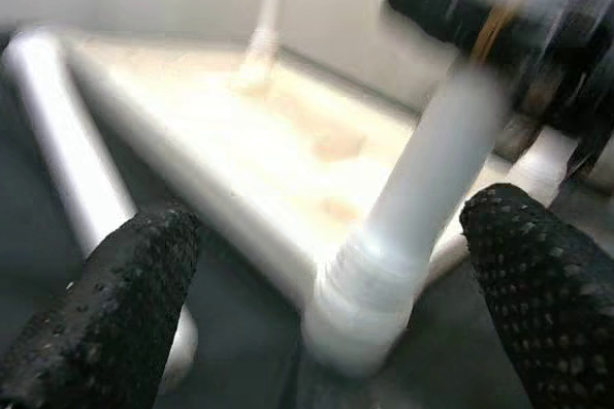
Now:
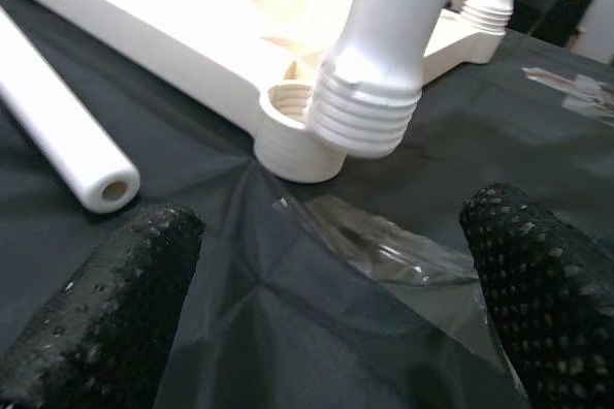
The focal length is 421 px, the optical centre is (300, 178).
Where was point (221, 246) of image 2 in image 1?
out of view
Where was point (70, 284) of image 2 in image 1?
on the gripper
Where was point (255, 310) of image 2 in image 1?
out of view
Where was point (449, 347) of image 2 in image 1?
out of view
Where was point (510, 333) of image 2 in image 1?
on the gripper
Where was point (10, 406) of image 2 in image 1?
on the gripper
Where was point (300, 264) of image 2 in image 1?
out of view
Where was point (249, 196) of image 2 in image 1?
[290, 382]
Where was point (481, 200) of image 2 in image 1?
on the gripper
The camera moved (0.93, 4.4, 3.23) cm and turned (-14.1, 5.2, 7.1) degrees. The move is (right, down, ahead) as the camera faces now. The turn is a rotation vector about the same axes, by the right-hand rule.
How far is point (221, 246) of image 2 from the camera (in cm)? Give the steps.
Match in image 1: out of view, so can't triangulate
Depth by eye ≈ 18.3 cm
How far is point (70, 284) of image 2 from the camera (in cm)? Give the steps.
Match in image 1: it moves with the camera, so can't triangulate
Depth by eye ≈ 6.5 cm
